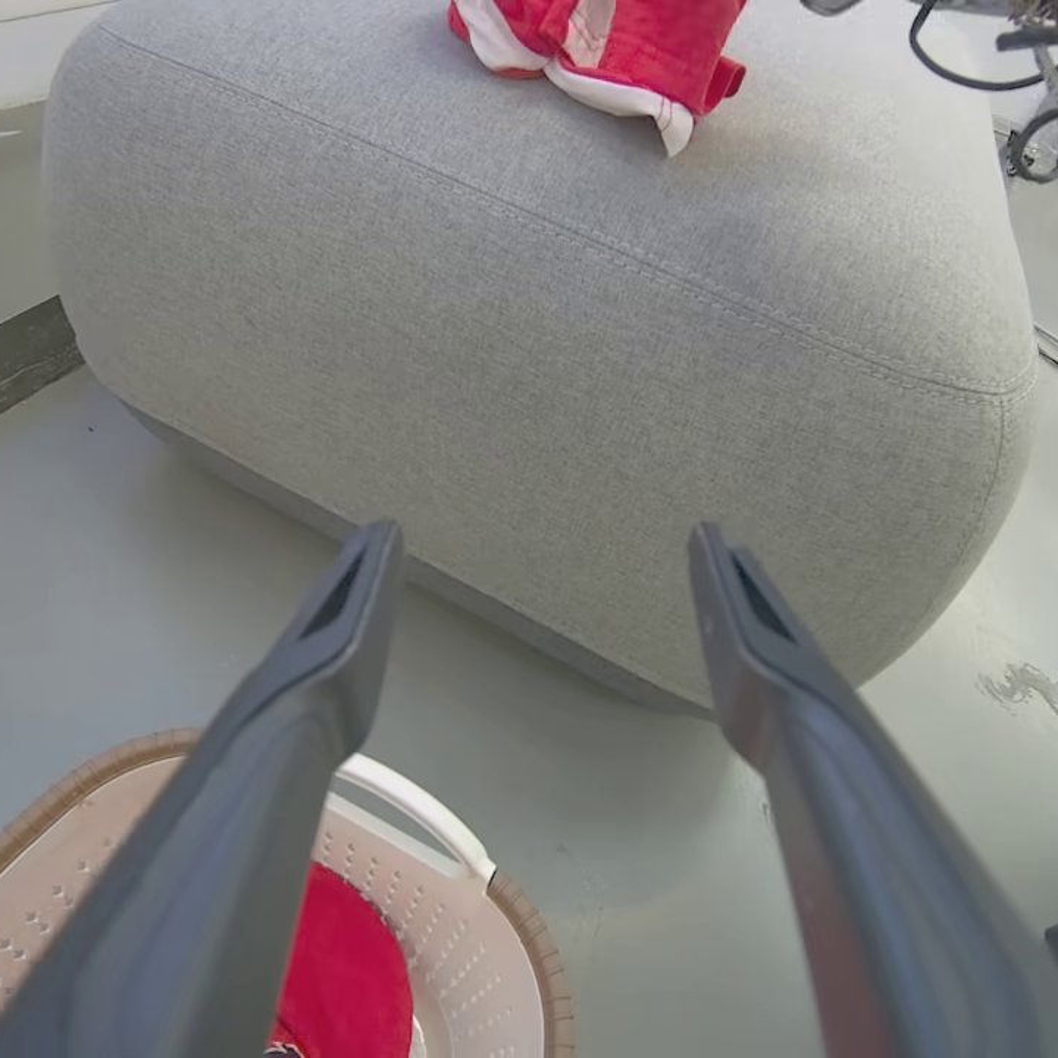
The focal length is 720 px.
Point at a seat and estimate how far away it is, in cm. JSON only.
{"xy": [535, 293], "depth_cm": 30.6}
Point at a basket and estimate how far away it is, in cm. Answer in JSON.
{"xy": [450, 941], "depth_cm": 31.9}
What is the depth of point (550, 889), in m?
0.423
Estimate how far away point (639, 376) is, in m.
0.305
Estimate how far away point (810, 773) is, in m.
0.071
